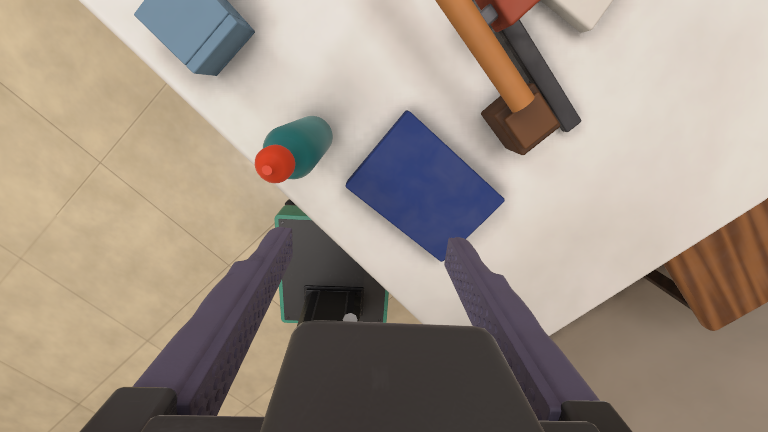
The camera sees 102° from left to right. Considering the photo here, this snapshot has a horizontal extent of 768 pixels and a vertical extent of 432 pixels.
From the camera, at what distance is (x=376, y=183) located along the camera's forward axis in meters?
0.46

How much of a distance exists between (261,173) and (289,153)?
0.03 m

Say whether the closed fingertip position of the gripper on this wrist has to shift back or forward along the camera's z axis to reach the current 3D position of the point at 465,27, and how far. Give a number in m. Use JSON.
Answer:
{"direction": "forward", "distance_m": 0.164}

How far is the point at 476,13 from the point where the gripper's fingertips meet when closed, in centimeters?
29.5

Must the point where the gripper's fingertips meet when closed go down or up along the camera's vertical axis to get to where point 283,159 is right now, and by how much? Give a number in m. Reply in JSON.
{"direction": "up", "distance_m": 0.064}

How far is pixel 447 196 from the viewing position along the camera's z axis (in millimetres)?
470

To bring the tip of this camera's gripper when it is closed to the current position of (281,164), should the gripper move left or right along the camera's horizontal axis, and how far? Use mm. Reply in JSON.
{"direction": "left", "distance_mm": 79}

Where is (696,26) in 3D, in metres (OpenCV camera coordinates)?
(0.419, -0.254, 0.424)

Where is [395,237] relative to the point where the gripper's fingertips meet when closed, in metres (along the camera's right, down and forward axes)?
(0.026, 0.019, 0.355)

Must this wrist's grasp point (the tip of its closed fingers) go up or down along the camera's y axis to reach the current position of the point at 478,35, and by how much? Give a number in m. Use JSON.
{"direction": "up", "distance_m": 0.206}

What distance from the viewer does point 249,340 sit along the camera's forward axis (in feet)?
0.34

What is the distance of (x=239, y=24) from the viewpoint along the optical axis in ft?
1.18

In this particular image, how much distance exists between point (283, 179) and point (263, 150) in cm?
2.9

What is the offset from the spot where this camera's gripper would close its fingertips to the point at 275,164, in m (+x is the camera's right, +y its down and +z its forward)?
(-0.083, -0.059, 0.094)

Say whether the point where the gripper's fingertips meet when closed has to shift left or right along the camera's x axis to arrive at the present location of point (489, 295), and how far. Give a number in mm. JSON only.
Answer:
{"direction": "right", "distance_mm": 46}

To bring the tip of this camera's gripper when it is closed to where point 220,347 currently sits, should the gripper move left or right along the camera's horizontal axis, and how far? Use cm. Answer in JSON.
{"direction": "left", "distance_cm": 3.6}

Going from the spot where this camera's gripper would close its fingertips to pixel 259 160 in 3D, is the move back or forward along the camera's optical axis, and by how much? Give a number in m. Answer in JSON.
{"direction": "forward", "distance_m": 0.095}

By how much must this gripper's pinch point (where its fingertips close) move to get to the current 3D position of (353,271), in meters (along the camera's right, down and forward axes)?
(-0.100, 0.179, 0.947)

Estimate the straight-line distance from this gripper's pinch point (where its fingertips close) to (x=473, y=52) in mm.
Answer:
286

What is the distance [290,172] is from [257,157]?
0.03m
